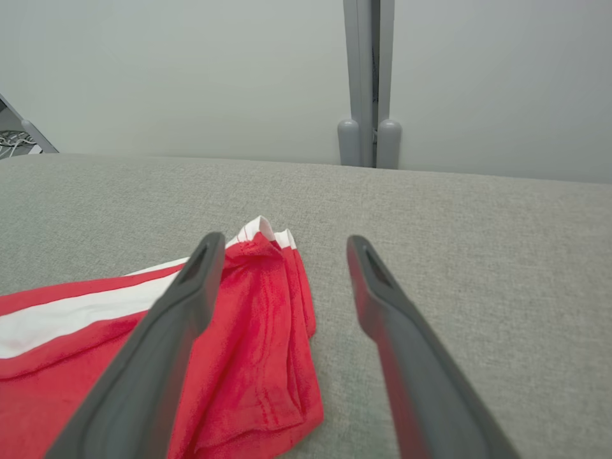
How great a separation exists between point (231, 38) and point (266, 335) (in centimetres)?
49.9

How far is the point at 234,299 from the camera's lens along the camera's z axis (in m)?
0.19

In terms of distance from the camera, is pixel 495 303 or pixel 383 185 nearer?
pixel 495 303

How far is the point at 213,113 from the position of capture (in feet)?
2.07

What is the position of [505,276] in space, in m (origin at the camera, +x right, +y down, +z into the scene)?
(0.128, 0.030, 0.207)

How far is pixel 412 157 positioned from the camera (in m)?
0.58

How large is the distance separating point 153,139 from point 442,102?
653 millimetres

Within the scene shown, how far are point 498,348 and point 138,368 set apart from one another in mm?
187

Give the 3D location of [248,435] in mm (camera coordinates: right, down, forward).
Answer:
(-29, 103, 153)

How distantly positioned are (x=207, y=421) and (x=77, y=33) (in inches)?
29.91

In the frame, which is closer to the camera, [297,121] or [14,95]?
[297,121]

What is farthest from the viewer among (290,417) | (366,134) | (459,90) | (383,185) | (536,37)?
(366,134)

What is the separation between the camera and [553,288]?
0.20 metres

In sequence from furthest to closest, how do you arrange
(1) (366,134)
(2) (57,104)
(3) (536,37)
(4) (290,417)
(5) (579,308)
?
(2) (57,104), (1) (366,134), (3) (536,37), (5) (579,308), (4) (290,417)

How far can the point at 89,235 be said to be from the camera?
0.957ft

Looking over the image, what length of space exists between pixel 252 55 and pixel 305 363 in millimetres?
503

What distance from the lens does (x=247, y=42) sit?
49.6cm

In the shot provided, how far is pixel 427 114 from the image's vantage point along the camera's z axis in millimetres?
508

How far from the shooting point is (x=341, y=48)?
1.525 ft

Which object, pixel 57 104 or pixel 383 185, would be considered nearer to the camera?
pixel 383 185

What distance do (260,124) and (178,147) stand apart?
259 mm

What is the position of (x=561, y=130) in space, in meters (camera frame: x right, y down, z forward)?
(0.374, -0.145, 0.463)

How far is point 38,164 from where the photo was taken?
0.45 metres
